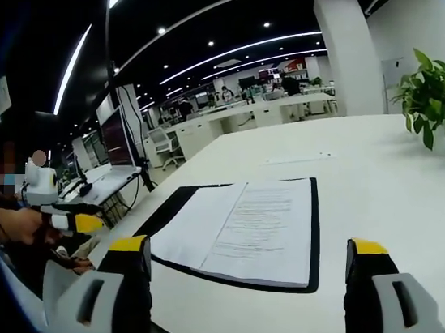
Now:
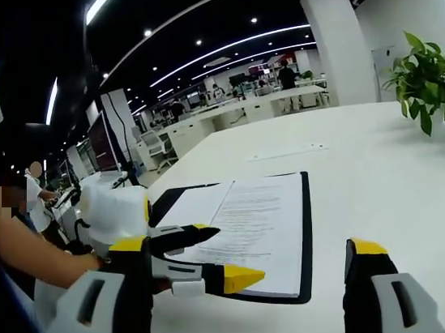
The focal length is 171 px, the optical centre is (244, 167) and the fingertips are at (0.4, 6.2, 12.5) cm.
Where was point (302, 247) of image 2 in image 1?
[311, 244]
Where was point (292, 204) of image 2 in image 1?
[302, 206]
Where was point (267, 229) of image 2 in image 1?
[279, 227]
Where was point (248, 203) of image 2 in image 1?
[261, 204]
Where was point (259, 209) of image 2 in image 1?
[272, 209]
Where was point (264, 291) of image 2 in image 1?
[276, 281]
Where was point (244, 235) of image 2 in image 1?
[258, 232]
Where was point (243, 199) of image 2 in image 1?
[256, 200]
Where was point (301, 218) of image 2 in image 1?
[310, 219]
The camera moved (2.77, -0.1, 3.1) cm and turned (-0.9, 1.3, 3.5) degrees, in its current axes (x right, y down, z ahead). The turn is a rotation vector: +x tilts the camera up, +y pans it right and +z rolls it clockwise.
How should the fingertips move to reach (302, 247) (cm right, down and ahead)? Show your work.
In image 1: (311, 244)
Lens distortion: too large to triangulate
Estimated depth ≈ 23.4 cm
Right of the camera ≈ 8.9 cm
Down from the camera ≈ 12.3 cm
Offset = (right, down, depth) − fingertips = (8.9, 12.3, 23.4) − (0.4, 6.2, 12.5) = (8.5, 6.1, 10.9) cm
Would the fingertips close on that exact spot? no
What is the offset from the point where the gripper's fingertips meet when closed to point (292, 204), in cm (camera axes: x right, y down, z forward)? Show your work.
In image 1: (302, 206)
Lens distortion: small
With the camera's turn undone = (302, 206) rotated by (0.9, -1.3, -3.5) degrees = (300, 199)
Disparity in x = 300 − 292 = 8 px, too small to triangulate
Estimated depth ≈ 32.1 cm
Right of the camera ≈ 9.2 cm
Down from the camera ≈ 7.2 cm
Offset = (right, down, depth) − fingertips = (9.2, 7.2, 32.1) − (0.4, 6.2, 12.5) = (8.8, 1.0, 19.6) cm
Would the fingertips close on that exact spot? no
